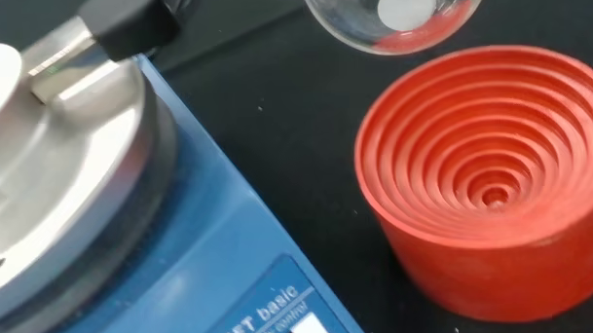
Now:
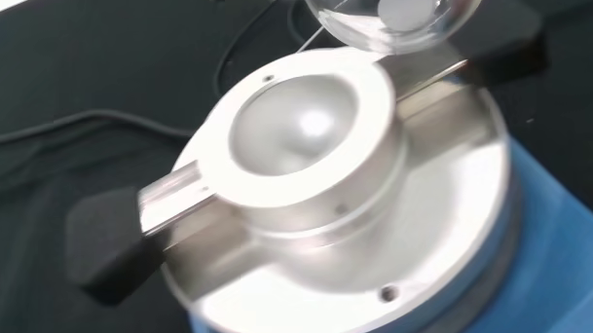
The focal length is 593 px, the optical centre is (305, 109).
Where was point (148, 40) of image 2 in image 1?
out of view
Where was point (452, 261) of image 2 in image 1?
[64, 220]
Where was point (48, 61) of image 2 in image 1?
out of view
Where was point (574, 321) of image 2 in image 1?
[199, 262]
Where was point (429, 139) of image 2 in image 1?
[80, 117]
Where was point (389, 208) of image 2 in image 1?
[25, 185]
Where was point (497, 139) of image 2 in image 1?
[135, 107]
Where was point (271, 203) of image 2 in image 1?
out of view
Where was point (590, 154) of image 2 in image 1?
[303, 128]
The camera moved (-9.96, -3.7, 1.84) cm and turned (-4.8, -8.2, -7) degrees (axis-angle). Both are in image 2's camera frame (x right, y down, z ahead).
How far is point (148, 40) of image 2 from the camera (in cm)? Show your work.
Match in image 1: out of view, so can't triangulate
Depth ≈ 54.9 cm
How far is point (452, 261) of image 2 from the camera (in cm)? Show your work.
Match in image 1: (64, 220)
Lens distortion: small
With the camera's turn undone = (64, 220) rotated by (4.8, 8.2, 7) degrees = (152, 142)
Parallax in x = 152 - 452 = -300 px
Pixels from centre = 152 - 305 = -153 px
Depth = (focal length × move right - pixels from centre × move ahead) / parallax = (593 × (-9.96) - (-153) × 1.84) / (-300) = (-5906.28 - (-281.52)) / (-300) = -5624.76 / (-300) = 18.7 cm
